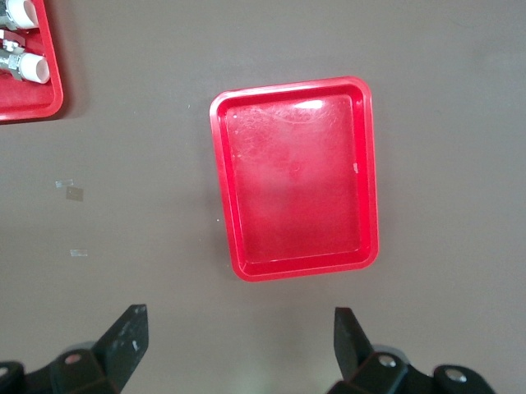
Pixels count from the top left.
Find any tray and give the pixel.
(296, 176)
